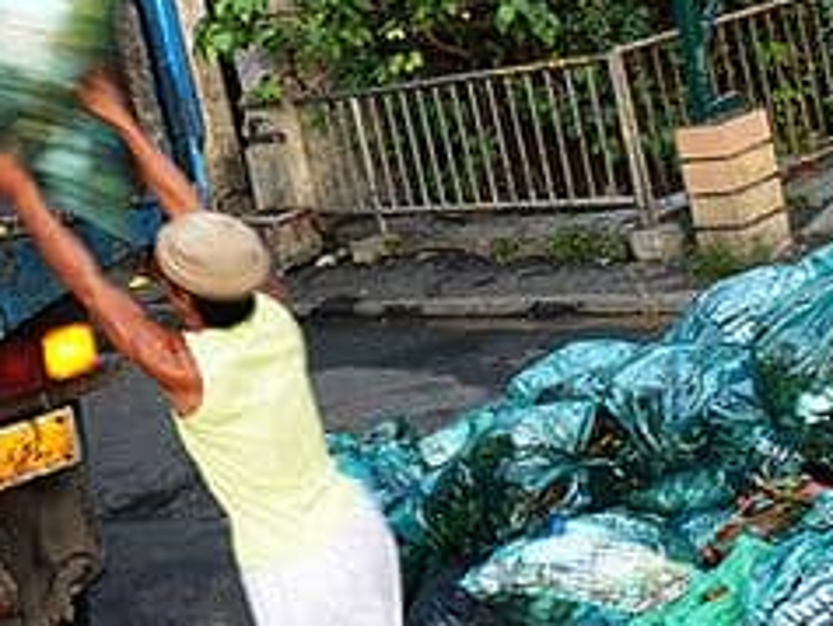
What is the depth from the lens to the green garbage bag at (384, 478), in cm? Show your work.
Edge pixels: (377, 422), (414, 548)
Real span across the view: about 37.2 cm
Span in pixels = sqrt((414 - 377)^2 + (548 - 422)^2) = 131 px
Focal length: about 1680 px
Distance = focal length * real span / span in pixels = 1680 * 37.2 / 131 = 477.1 cm
